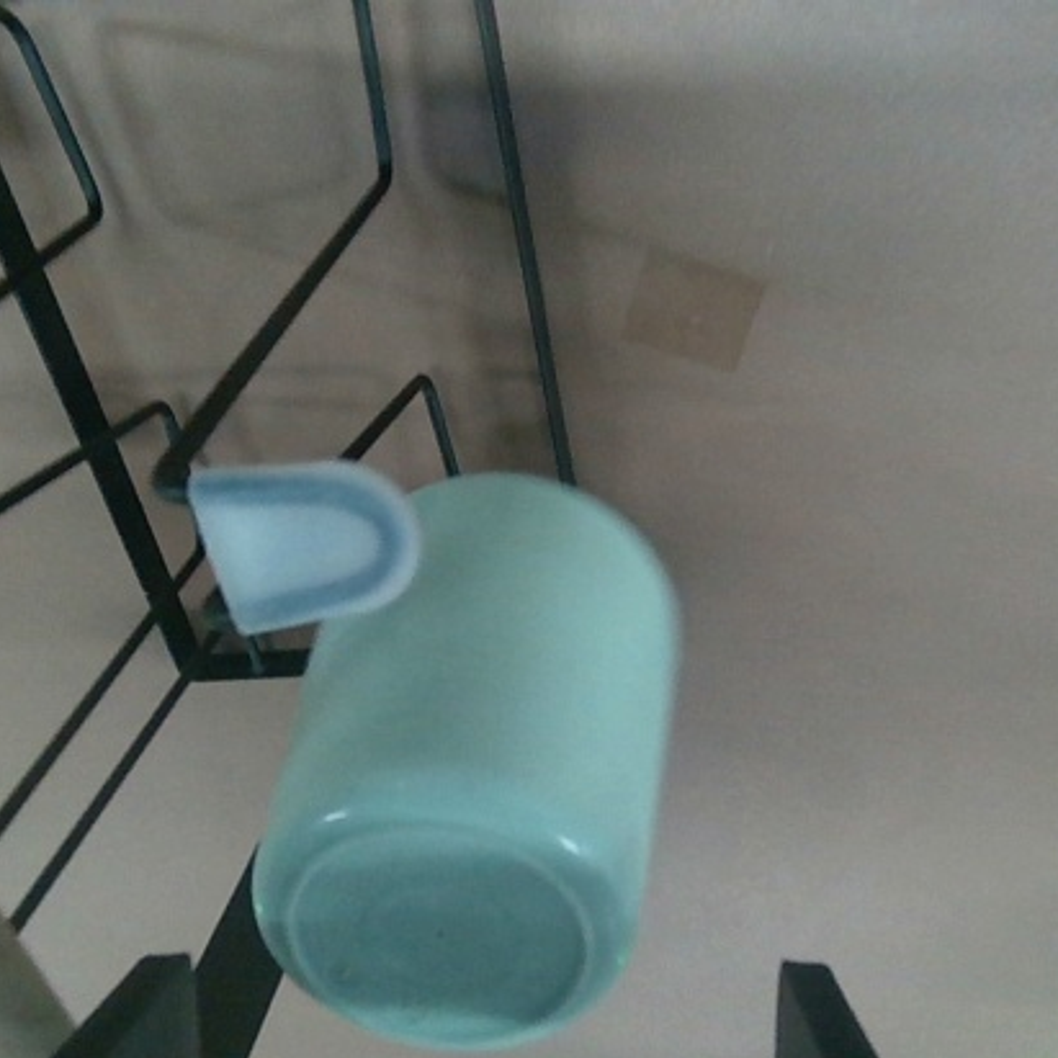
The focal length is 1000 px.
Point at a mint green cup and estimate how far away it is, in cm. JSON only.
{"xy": [482, 747], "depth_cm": 14.5}
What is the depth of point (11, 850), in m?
0.381
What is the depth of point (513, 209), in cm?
23.4
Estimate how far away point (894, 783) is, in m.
0.317
